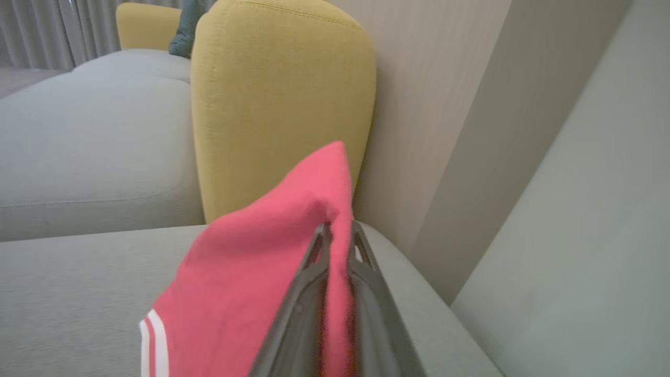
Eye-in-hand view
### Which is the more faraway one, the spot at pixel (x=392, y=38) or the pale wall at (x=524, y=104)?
the spot at pixel (x=392, y=38)

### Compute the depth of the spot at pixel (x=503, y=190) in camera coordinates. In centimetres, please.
roughly 41.9 cm

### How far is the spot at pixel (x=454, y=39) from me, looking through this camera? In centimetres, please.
roughly 33.3 cm

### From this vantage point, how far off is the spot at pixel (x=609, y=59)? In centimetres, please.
roughly 31.9 cm

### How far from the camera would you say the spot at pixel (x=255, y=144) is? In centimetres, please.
roughly 41.3 cm

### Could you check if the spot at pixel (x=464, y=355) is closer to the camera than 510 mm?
yes

